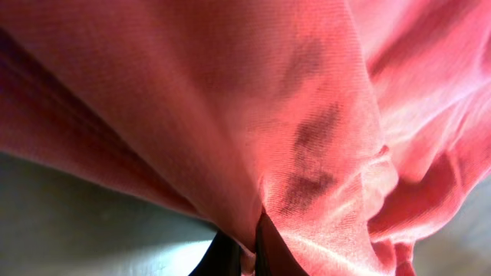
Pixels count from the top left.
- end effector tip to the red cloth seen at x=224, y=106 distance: 4.7 centimeters
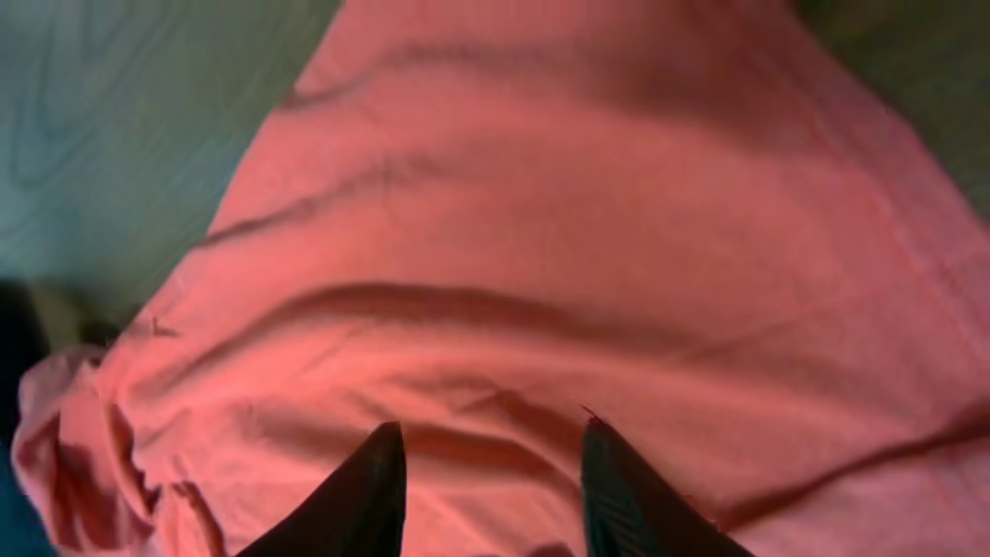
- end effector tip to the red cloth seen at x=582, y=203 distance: 11.8 centimeters
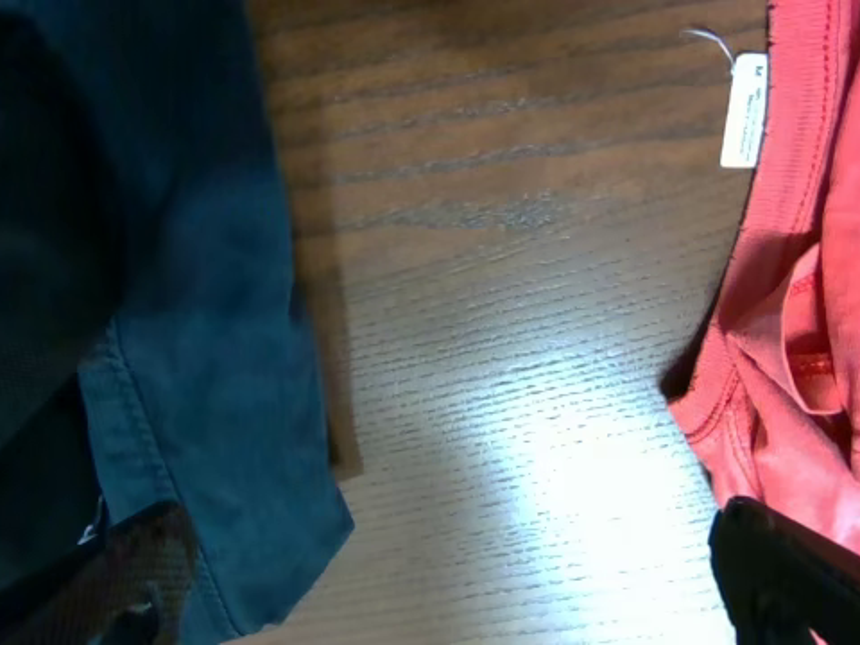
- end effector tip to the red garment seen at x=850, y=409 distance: 14.9 centimeters
